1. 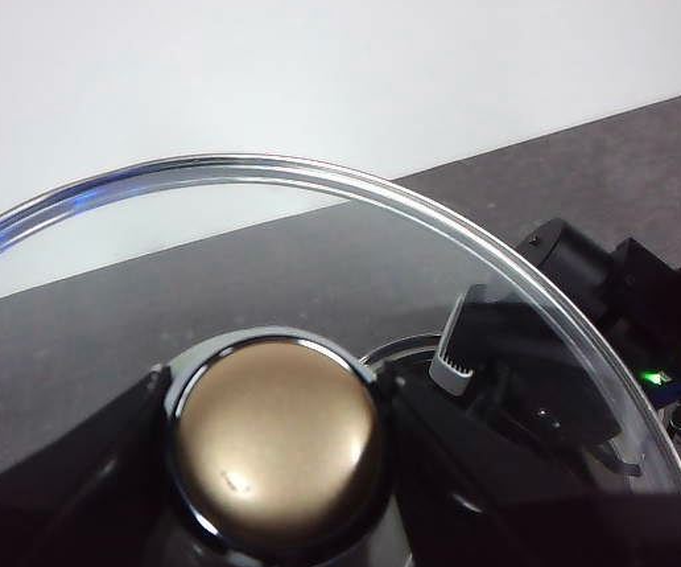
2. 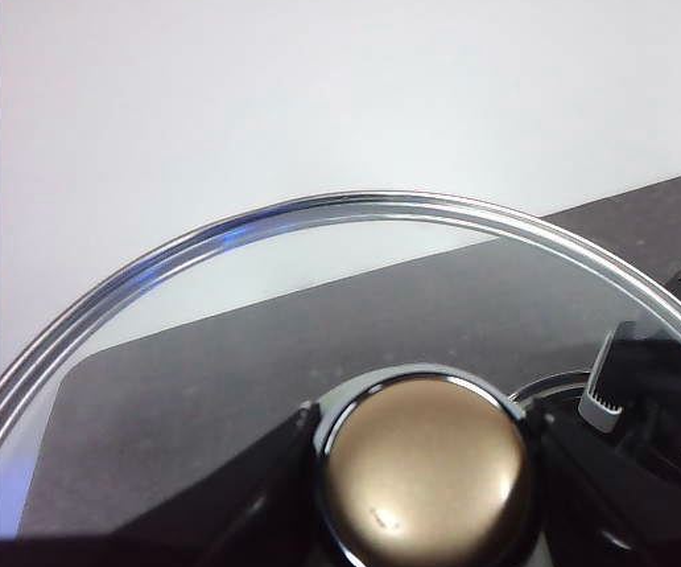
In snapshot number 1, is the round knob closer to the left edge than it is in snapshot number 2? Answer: yes
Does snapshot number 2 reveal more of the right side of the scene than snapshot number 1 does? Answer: no
